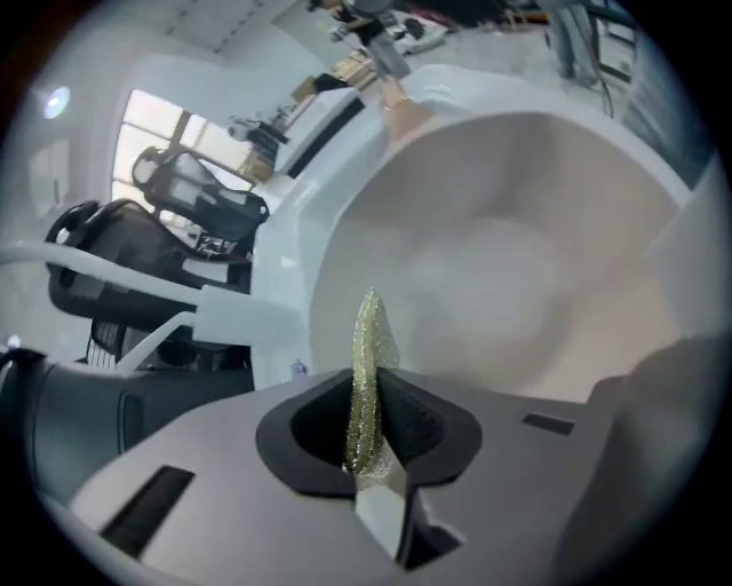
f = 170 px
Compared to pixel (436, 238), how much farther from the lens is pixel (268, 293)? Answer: With pixel (436, 238) set to zero depth, pixel (268, 293) sits at 48mm.
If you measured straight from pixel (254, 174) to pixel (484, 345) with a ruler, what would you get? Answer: The estimated distance from pixel (484, 345) to pixel (254, 174) is 4660mm.
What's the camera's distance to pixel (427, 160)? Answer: The z-distance from the camera to pixel (427, 160) is 146mm.
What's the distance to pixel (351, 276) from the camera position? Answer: From the viewpoint of this photo, pixel (351, 276) is 209mm away.
